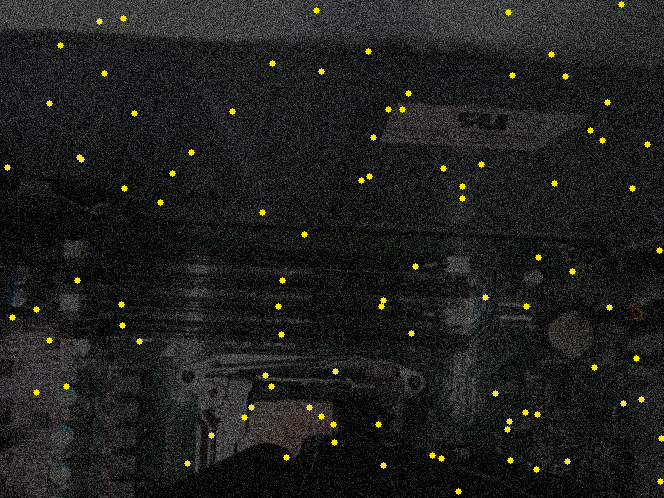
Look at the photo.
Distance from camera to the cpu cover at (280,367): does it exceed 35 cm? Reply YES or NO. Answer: NO
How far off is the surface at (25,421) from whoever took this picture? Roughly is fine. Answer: 16 cm
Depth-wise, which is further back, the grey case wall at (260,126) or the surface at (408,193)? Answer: the surface at (408,193)
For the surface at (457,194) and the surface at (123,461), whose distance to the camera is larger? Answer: the surface at (123,461)
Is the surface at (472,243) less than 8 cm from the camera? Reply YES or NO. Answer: NO
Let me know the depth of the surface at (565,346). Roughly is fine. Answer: 17 cm
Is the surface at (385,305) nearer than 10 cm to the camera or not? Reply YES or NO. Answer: NO
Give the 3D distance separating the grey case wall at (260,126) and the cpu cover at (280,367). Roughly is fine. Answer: 12 cm
